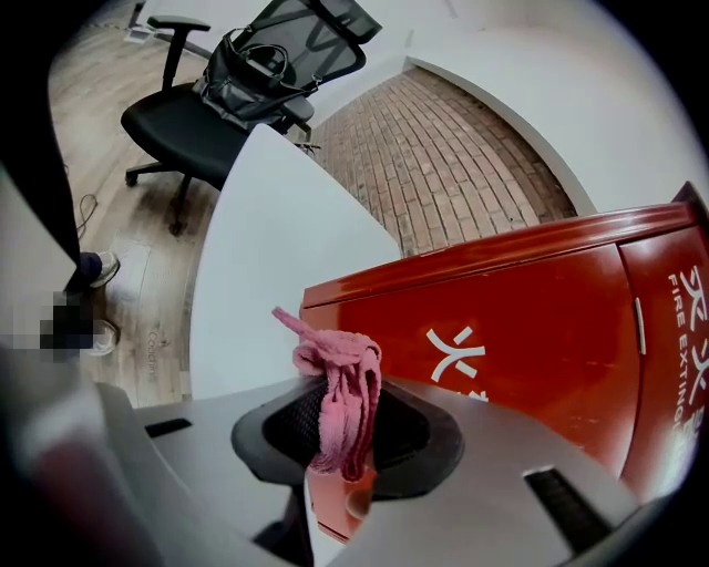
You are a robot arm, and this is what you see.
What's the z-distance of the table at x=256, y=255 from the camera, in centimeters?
roughly 17 centimeters

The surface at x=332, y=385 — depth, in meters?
roughly 0.09 meters

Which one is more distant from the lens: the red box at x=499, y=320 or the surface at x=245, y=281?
the surface at x=245, y=281

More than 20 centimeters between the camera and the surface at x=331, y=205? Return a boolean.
true

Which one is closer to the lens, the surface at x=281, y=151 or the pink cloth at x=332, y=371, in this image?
the pink cloth at x=332, y=371

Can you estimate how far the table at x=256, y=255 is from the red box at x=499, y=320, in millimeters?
roughly 226 millimeters

